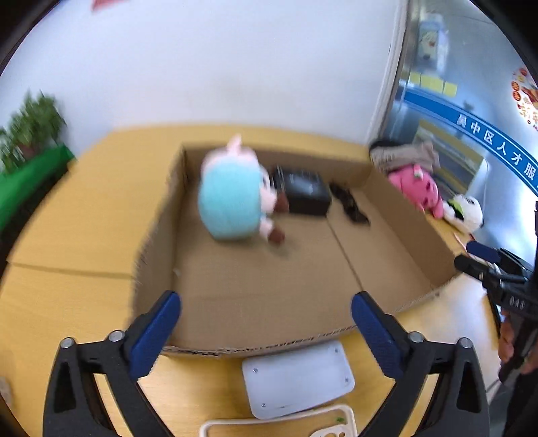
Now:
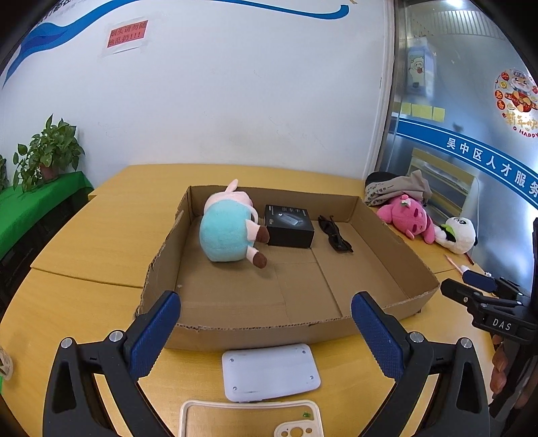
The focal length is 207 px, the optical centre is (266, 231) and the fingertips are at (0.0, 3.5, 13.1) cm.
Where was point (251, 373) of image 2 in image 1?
[279, 384]
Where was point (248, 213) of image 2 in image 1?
[261, 178]
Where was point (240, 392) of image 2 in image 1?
[270, 409]
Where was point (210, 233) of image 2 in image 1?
[214, 205]
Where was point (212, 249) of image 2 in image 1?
[216, 225]
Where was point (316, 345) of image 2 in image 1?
[349, 338]
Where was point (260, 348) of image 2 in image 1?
[286, 351]
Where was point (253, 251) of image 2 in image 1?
[267, 226]
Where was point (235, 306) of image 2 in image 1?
[249, 296]
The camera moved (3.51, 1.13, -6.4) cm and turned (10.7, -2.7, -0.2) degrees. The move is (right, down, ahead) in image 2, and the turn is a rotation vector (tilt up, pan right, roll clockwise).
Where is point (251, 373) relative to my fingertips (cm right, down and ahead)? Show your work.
Same point in image 1: (279, 384)
Lens distortion: too large to triangulate
Depth ≈ 18.2 cm
Right of the camera ≈ -1.6 cm
Down from the camera ≈ 15.1 cm
Offset = (right, down, depth) − fingertips = (-1.6, 15.1, 18.2) − (0.0, 3.5, 13.1) = (-1.6, 11.6, 5.1) cm
Would the fingertips close on that exact spot? no
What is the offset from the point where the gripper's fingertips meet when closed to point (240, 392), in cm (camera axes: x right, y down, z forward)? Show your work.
Same point in image 1: (270, 409)
Lens distortion: too large to triangulate
Depth ≈ 16.4 cm
Right of the camera ≈ -2.6 cm
Down from the camera ≈ 16.6 cm
Offset = (right, down, depth) − fingertips = (-2.6, 16.6, 16.4) − (0.0, 3.5, 13.1) = (-2.6, 13.1, 3.3) cm
Would the fingertips close on that exact spot? no
